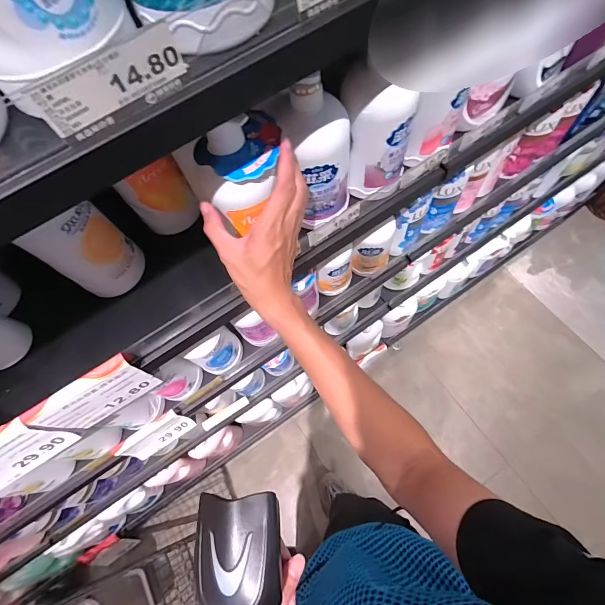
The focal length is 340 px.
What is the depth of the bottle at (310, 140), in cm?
42.9
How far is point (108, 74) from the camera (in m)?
0.21
